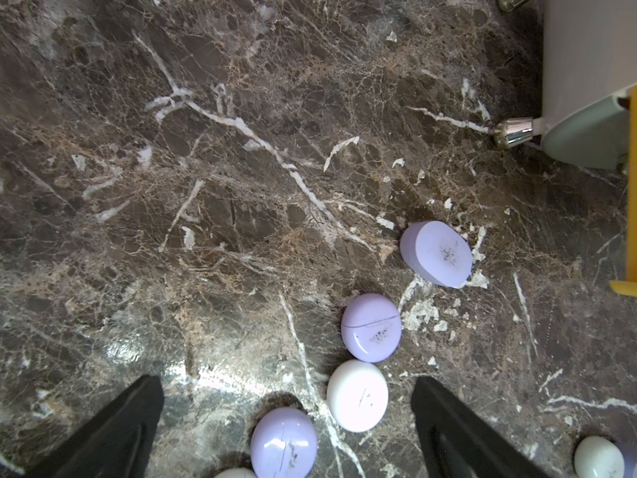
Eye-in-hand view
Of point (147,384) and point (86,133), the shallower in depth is point (147,384).
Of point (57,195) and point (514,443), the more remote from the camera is point (514,443).
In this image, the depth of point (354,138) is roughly 22.8 cm.
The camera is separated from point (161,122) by 17.5 cm.
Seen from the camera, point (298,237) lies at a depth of 21.1 cm.
